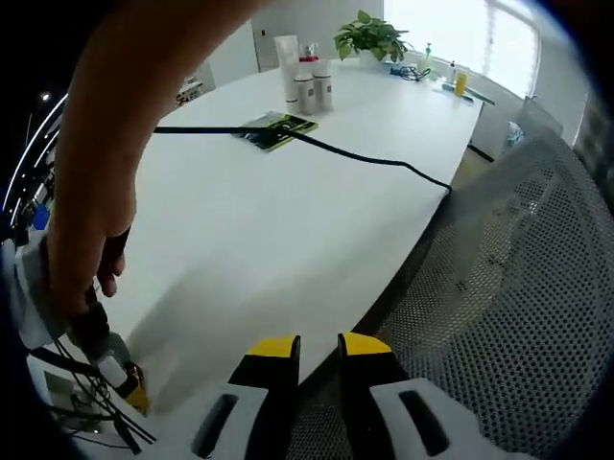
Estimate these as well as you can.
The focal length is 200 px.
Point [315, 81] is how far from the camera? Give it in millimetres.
Point [315, 81] sits about 312 mm away.

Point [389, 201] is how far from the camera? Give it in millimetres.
Point [389, 201] sits about 218 mm away.

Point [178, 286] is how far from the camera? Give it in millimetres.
Point [178, 286] sits about 177 mm away.

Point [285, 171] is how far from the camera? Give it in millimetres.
Point [285, 171] sits about 258 mm away.

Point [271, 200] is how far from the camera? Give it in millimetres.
Point [271, 200] sits about 229 mm away.

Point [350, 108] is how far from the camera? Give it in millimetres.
Point [350, 108] sits about 377 mm away.

